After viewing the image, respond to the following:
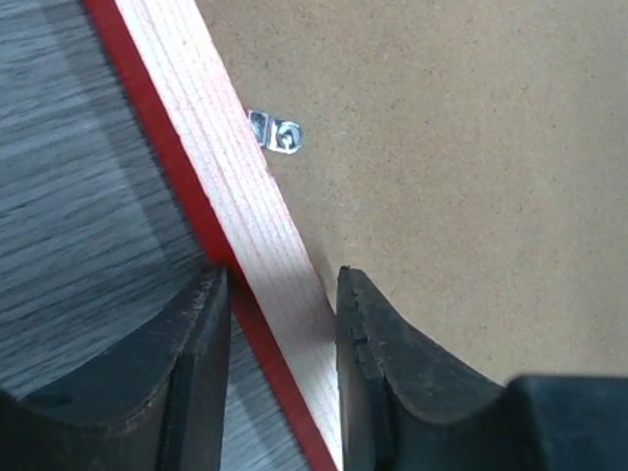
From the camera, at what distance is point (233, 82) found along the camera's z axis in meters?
0.142

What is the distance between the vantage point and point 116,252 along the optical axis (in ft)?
0.461

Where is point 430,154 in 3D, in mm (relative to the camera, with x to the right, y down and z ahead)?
(31, -22, 171)

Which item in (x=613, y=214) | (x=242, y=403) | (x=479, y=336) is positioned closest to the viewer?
(x=242, y=403)

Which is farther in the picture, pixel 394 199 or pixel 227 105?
pixel 394 199

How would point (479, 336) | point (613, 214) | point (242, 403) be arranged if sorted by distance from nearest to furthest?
point (242, 403)
point (479, 336)
point (613, 214)

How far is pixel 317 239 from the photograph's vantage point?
6.15 inches

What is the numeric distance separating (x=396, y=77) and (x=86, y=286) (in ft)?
0.298

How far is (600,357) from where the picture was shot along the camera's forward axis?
0.696ft

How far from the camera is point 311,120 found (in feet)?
0.500

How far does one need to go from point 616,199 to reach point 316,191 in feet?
0.370

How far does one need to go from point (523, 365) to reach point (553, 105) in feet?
0.256

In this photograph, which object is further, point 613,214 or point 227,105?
point 613,214

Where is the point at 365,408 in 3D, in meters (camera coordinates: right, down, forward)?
(0.006, 0.021, 0.080)

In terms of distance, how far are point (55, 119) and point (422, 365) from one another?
9.1 centimetres

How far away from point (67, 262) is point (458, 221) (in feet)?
0.335

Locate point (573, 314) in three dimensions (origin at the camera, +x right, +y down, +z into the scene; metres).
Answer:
(0.081, 0.025, 0.204)

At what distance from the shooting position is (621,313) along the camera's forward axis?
0.709 feet

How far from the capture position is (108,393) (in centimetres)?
7.6

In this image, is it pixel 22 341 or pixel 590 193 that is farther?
pixel 590 193

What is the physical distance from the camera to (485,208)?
182mm

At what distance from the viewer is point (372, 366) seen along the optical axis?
8.9 cm

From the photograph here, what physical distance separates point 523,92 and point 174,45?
10.7 cm
